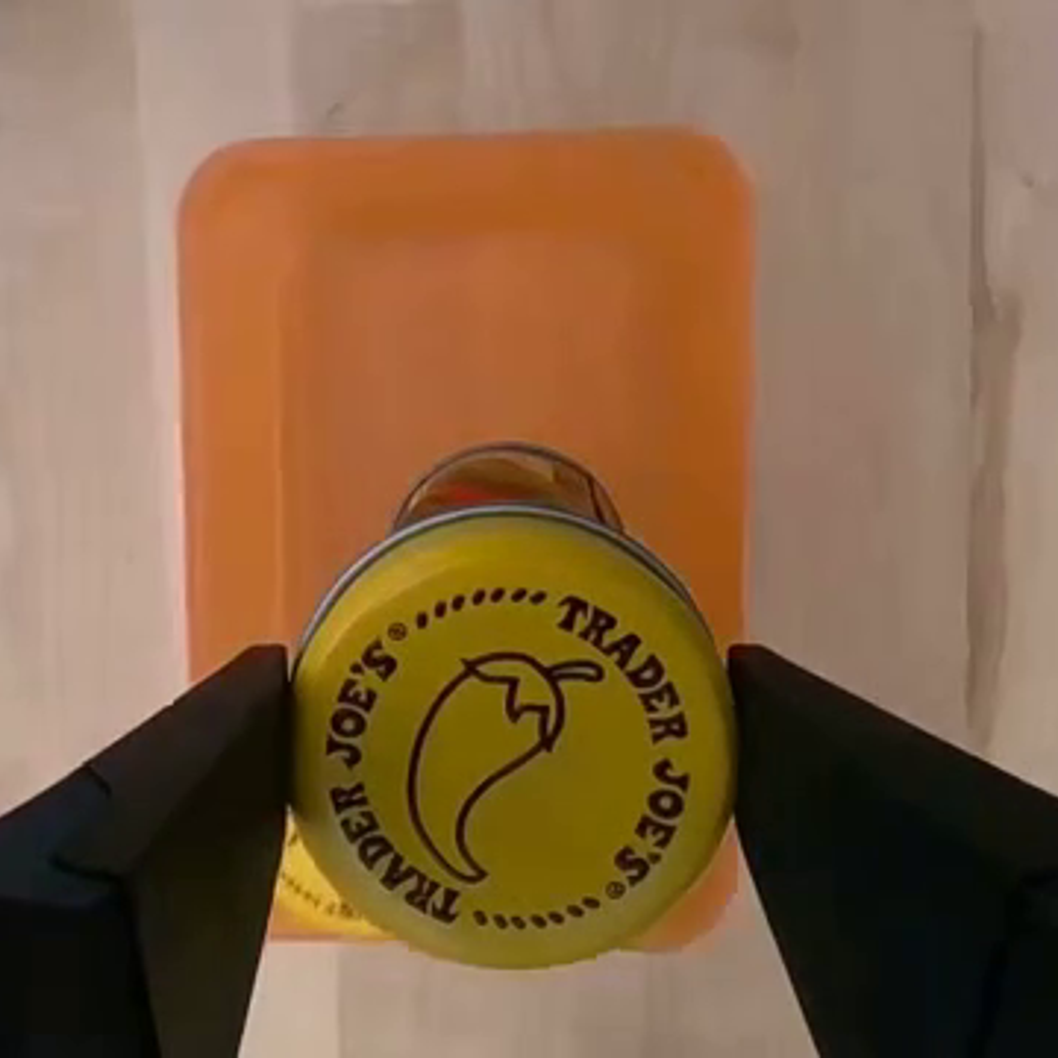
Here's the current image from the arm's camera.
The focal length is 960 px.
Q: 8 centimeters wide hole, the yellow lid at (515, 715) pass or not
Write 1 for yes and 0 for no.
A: 1
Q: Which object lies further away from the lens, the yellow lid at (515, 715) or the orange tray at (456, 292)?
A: The orange tray.
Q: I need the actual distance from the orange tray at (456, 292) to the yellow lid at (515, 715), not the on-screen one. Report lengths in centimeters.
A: 19.5 centimeters.
